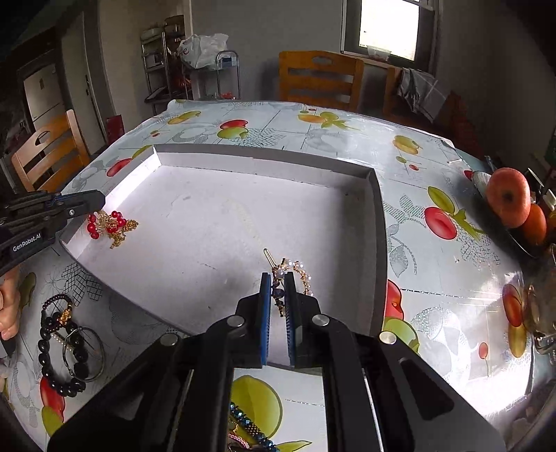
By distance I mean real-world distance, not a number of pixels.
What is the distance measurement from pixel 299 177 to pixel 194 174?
0.135 m

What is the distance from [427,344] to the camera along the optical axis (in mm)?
119

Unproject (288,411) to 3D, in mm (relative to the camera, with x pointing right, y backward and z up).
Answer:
(8, -98, -116)

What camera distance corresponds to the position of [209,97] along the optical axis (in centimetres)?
110.5

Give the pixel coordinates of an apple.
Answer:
(507,196)

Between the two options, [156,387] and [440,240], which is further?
[440,240]

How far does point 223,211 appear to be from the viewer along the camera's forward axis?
0.212m

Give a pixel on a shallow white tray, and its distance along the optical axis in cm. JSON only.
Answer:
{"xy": [263, 158], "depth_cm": 23.4}

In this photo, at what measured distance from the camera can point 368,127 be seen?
1.263 feet

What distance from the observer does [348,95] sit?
87.7 cm

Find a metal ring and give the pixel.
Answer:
(70,344)

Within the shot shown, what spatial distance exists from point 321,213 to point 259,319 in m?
0.146

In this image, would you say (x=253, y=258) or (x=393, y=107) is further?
(x=393, y=107)

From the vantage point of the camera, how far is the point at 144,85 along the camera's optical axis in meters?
1.696

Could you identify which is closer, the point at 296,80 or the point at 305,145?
the point at 305,145

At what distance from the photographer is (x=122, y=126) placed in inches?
62.35

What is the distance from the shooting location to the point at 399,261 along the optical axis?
0.567ft

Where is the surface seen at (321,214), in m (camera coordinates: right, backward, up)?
(0.046, -0.208, 0.014)

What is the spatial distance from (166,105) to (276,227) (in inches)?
102.91

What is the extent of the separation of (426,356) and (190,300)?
0.628ft
